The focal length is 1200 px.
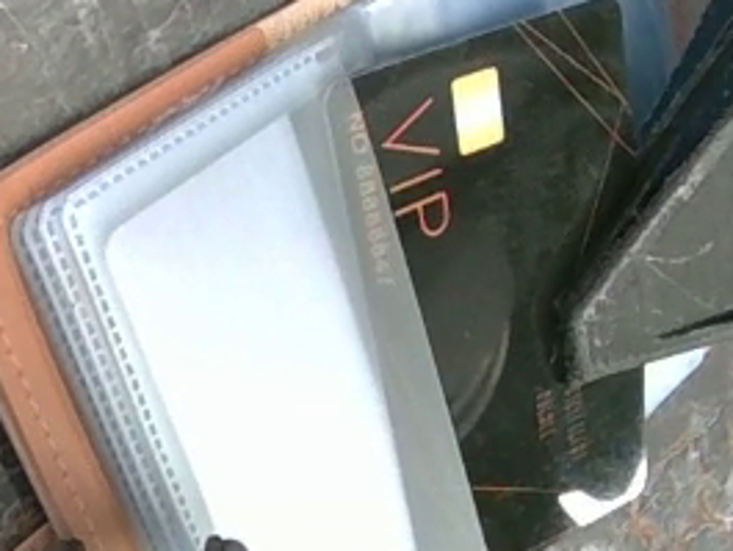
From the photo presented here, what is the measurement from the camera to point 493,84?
18.0cm

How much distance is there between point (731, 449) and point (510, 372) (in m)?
0.108

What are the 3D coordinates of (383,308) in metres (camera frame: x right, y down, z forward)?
(0.002, 0.005, 0.171)

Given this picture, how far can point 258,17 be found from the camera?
0.168m

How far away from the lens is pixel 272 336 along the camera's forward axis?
157 millimetres

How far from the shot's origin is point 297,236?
0.159 m

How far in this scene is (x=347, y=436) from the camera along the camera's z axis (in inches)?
6.59

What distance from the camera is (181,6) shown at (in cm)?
15.8

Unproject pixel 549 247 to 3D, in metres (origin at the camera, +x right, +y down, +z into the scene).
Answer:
(0.027, -0.004, 0.194)

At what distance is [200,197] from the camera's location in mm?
148

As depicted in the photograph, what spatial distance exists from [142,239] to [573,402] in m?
0.089

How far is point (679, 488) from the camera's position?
10.38 inches

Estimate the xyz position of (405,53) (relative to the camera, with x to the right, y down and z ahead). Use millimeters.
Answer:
(4, -31, 177)

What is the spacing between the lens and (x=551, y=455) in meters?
0.200
